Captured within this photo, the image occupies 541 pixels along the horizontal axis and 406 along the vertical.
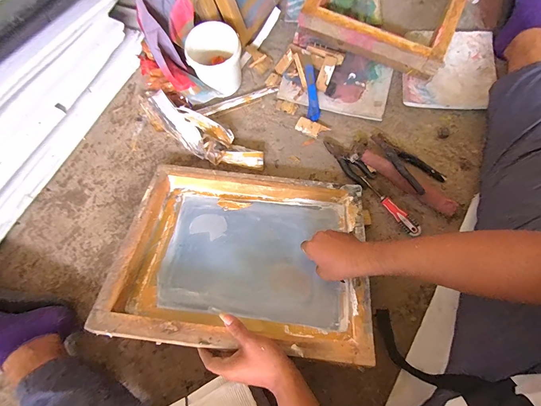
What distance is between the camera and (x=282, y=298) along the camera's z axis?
533 millimetres

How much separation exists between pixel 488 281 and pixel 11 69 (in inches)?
32.85

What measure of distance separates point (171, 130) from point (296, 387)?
574mm

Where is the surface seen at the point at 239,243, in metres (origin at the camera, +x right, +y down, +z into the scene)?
(-0.063, 0.082, 0.596)

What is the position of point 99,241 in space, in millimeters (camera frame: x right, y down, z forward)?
(-381, 86, 654)

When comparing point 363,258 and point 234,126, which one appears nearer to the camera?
point 363,258

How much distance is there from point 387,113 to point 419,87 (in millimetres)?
103

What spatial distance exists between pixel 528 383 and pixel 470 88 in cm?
65.1

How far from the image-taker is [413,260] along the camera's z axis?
42.3 cm

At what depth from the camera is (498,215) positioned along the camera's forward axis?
1.771 feet

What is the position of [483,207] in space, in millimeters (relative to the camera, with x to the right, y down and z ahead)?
(409, 10, 564)

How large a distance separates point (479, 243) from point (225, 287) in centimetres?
40.4

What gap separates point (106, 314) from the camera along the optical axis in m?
0.471

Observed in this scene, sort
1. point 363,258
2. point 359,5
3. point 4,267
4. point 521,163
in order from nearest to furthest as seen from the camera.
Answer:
point 363,258
point 521,163
point 4,267
point 359,5

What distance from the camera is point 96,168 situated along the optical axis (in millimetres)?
696

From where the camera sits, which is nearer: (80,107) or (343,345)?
(343,345)

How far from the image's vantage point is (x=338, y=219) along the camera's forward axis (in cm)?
64.5

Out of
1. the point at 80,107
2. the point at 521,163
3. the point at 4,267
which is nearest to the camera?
the point at 521,163

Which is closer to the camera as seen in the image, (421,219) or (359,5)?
(421,219)

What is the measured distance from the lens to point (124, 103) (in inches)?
29.05

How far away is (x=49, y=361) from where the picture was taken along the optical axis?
49.1cm

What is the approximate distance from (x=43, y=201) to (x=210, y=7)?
59.6cm

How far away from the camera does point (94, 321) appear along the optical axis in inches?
18.23
